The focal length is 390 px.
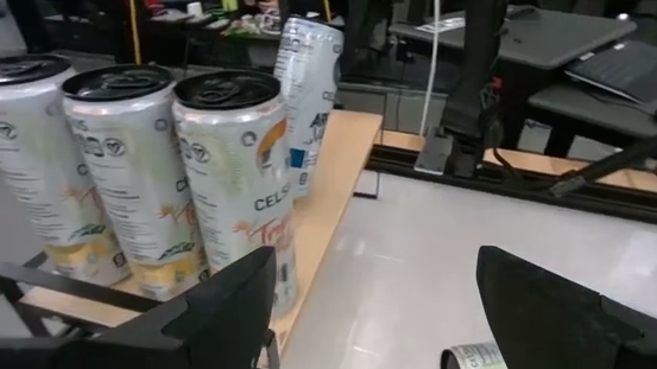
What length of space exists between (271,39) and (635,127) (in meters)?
1.609

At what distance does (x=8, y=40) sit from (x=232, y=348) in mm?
4800

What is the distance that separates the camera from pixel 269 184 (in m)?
0.207

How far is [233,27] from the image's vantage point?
6.444 ft

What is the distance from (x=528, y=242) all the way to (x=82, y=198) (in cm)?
54.8

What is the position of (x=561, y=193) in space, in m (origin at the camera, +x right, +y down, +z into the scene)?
(0.379, 0.015, 0.611)

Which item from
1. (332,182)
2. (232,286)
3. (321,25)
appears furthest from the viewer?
(332,182)

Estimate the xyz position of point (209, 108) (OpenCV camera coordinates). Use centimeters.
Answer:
(-5.6, -3.6, 18.3)

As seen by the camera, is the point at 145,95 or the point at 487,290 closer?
the point at 487,290

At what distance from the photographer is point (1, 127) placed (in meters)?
0.205

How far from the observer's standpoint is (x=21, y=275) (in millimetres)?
260

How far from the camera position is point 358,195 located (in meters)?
0.647

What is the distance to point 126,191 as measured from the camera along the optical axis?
210 millimetres

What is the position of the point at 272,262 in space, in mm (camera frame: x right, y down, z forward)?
(-15, 21, 103)

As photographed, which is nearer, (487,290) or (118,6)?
(487,290)

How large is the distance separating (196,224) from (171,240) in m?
0.017

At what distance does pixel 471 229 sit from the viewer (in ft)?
1.886

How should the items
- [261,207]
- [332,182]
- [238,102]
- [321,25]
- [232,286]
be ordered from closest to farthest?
[232,286]
[238,102]
[261,207]
[321,25]
[332,182]

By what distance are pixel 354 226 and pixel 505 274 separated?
0.500 meters

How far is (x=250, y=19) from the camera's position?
2062mm

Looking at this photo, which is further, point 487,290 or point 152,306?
point 152,306

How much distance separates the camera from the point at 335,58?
320 millimetres

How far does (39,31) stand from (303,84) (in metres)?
4.560
